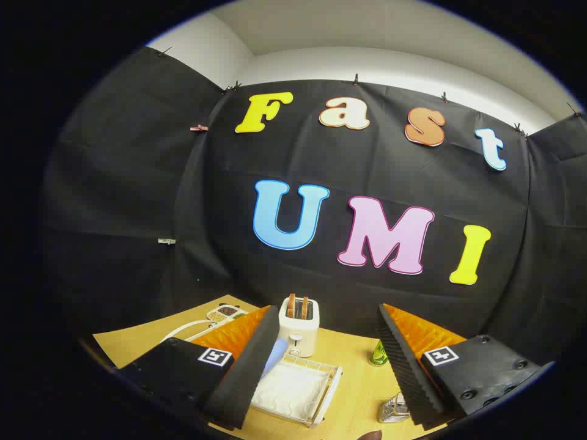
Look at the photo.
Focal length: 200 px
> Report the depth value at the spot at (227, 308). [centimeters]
72.7
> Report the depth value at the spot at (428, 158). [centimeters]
66.5
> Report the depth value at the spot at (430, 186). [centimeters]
66.1
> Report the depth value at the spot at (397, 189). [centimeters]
70.4
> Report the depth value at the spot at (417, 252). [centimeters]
66.8
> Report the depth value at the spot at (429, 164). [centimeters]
66.3
